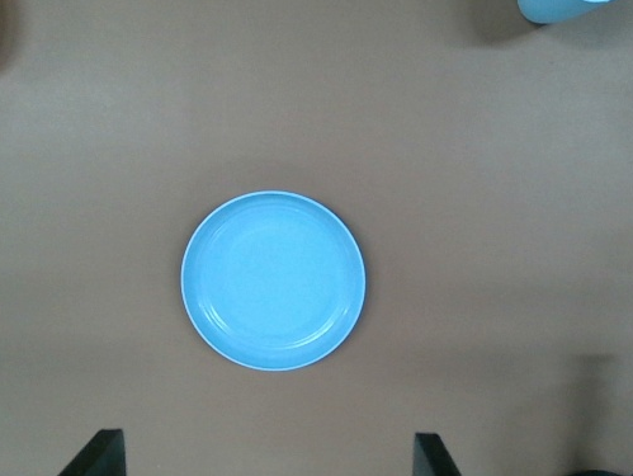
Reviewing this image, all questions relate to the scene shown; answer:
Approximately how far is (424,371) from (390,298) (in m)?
0.096

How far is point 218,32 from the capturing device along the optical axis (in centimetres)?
51.2

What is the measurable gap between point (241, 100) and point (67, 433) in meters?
0.441

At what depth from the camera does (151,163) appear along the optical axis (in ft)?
1.732

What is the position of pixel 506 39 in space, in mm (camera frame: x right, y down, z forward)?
(194, -202, 515)

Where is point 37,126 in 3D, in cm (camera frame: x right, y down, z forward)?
(-29.8, -11.9, 52.2)

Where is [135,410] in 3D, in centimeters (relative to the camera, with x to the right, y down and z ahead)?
(-21.6, 20.5, 56.6)

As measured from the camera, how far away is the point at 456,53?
51.6 cm

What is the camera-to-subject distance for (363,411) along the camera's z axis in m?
0.568

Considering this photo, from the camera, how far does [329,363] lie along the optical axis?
559mm

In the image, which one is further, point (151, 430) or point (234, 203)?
point (151, 430)

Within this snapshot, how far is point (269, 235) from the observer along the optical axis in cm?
53.4

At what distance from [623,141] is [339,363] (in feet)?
1.274

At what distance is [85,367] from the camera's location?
0.558 meters

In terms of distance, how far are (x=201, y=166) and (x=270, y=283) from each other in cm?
14.7

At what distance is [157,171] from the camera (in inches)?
20.85

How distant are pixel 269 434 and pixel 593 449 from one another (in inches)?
15.28

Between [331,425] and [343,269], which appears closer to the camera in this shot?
[343,269]

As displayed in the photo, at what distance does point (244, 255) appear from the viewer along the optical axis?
536 mm

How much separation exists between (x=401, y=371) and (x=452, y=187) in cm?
21.5

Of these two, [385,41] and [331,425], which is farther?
[331,425]
